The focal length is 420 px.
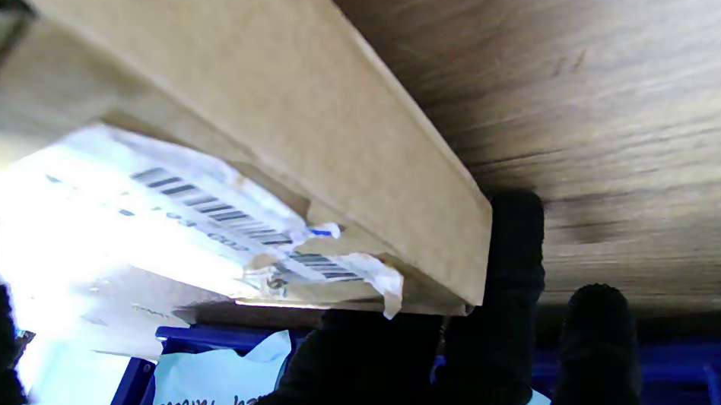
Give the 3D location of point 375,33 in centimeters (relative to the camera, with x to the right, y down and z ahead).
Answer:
(0.3, -3.6, 9.1)

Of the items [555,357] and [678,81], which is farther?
[555,357]

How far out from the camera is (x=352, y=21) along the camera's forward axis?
90 mm

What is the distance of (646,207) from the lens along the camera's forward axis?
11.7 cm

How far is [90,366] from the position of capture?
0.867 m

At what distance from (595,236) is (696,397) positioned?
0.301 ft

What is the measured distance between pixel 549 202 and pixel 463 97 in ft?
0.156

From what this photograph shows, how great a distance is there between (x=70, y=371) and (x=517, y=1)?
3.693ft

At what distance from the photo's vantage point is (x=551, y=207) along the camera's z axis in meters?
0.126

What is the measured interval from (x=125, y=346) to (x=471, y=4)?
72.8cm

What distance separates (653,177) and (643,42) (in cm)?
4.2

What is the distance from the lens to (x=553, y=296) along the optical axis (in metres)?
0.175

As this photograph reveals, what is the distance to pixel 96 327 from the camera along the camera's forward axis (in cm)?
52.9

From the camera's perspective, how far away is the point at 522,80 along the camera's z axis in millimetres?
92

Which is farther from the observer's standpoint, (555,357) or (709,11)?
(555,357)

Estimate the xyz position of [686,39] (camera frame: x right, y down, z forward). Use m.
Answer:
(0.060, -0.030, 0.077)

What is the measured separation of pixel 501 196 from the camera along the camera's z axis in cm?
12.3

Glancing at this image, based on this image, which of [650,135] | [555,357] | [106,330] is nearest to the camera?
[650,135]

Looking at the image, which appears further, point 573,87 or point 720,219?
point 720,219

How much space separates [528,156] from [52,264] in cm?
34.3

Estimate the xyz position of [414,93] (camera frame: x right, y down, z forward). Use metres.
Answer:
(0.013, -0.026, 0.102)

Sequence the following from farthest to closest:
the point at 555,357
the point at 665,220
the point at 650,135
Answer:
the point at 555,357 > the point at 665,220 > the point at 650,135

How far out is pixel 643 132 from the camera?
96mm
